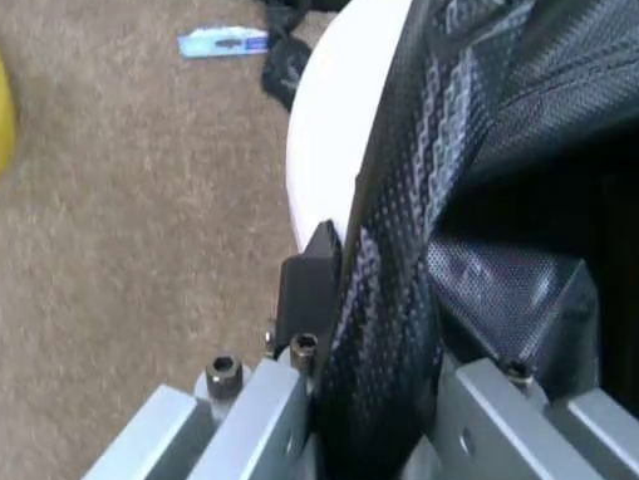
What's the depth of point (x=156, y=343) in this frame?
14.2 inches

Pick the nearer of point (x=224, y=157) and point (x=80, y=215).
point (x=80, y=215)

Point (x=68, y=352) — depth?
12.9 inches

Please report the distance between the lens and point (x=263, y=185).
17.5 inches

